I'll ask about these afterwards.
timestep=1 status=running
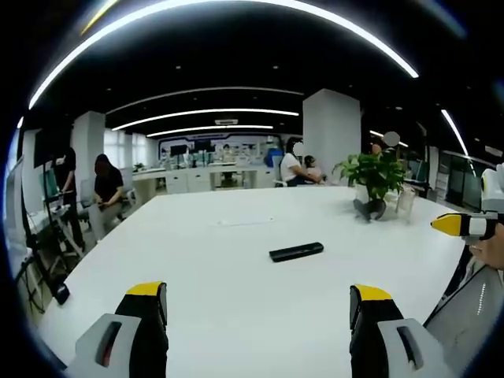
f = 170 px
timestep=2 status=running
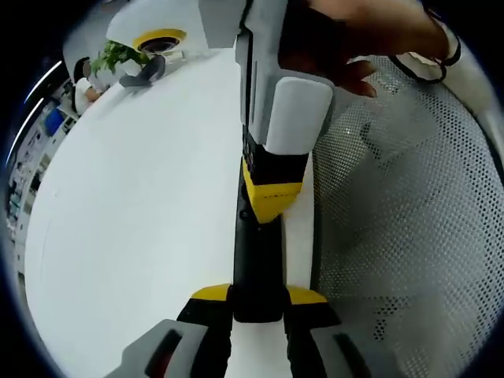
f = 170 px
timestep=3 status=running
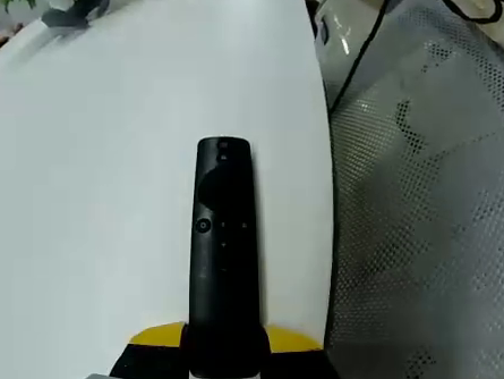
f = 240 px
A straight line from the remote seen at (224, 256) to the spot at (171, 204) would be 0.06 m long.
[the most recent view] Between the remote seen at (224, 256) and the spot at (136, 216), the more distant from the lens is the spot at (136, 216).
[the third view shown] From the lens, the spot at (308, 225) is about 0.16 m away.
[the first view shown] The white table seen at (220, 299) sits 0.26 m from the camera.
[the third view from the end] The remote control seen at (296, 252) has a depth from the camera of 0.40 m.
